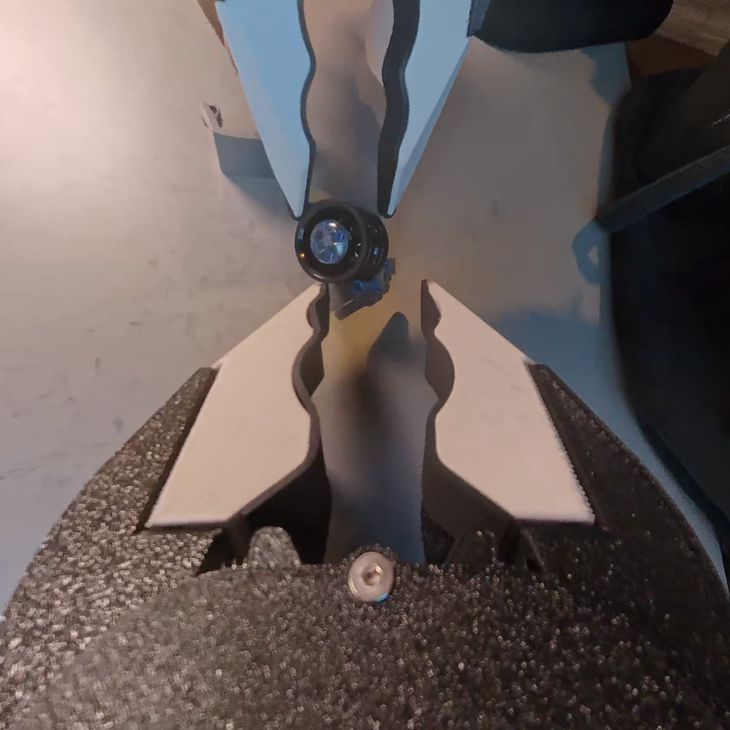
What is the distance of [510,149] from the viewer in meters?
0.202

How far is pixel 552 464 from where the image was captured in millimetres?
72

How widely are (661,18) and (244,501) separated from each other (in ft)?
1.259

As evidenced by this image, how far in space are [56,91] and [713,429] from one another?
297mm

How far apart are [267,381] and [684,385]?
0.559 ft

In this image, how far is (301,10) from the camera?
0.103m

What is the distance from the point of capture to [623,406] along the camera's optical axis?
185 mm

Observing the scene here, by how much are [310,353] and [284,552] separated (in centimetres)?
5.2

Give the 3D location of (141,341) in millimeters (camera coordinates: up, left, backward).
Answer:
(10, 81, -148)

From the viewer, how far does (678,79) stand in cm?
20.6

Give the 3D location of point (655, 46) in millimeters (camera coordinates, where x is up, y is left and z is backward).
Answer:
(225, -205, -246)

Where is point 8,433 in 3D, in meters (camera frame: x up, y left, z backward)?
(-0.021, 0.114, -0.135)

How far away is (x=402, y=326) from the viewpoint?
17.0 cm

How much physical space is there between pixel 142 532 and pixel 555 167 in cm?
24.2

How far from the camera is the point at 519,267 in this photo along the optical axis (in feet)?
0.618

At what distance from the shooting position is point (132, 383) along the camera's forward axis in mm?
145

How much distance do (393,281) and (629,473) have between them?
0.122 m

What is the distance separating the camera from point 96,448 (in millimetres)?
139
